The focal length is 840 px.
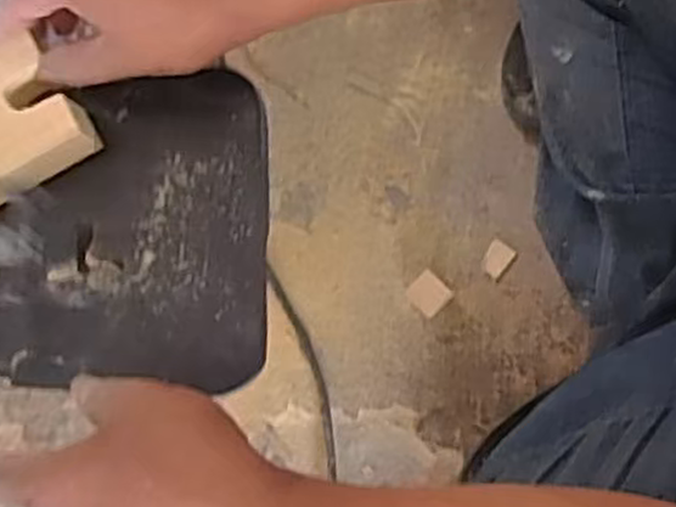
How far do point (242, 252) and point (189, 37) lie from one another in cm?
11.8

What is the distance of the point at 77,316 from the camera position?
498mm

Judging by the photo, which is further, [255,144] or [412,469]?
[412,469]

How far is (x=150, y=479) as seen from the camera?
357mm

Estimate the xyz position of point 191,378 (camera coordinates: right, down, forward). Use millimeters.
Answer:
(-76, 68, 477)

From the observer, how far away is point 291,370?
646 mm

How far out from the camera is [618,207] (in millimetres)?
535

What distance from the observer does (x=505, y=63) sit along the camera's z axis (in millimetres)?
658

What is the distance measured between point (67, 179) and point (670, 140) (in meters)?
0.370

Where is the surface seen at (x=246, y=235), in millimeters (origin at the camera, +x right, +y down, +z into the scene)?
(-49, -10, 487)

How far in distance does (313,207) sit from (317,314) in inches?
3.36

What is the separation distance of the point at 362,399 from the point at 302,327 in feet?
0.238

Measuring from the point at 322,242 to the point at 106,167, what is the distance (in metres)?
0.198

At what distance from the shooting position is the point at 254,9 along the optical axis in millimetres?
437

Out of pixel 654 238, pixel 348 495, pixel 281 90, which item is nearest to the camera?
pixel 348 495

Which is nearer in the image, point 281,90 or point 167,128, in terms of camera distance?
point 167,128

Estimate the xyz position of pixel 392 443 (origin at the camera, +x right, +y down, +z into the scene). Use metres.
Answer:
(0.042, 0.143, 0.633)

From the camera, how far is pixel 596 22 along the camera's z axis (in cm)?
53.2

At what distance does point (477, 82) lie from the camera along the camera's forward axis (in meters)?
0.666

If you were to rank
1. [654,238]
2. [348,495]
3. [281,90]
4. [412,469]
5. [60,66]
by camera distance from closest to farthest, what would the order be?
[348,495]
[60,66]
[654,238]
[412,469]
[281,90]

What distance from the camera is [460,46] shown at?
0.670 metres

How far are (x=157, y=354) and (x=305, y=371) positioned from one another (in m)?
0.182

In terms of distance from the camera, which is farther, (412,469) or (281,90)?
(281,90)
